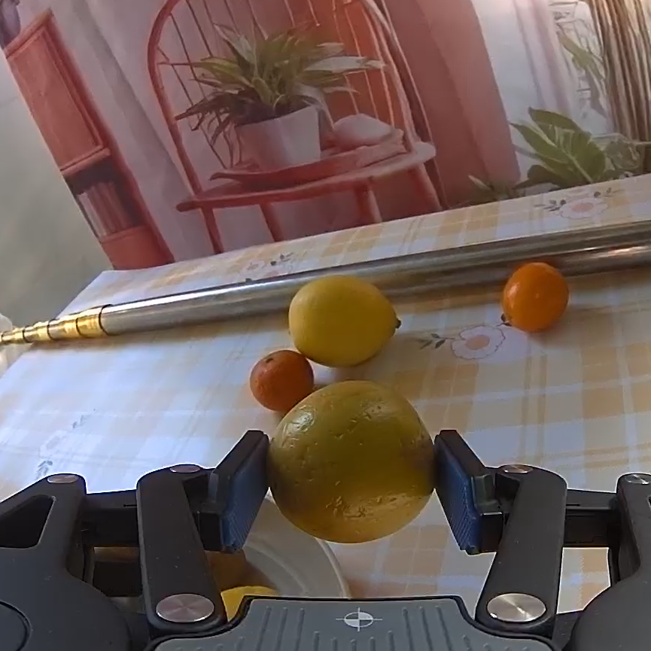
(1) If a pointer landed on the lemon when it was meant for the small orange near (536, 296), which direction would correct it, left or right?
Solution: right
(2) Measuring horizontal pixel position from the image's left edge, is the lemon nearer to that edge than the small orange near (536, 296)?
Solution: yes
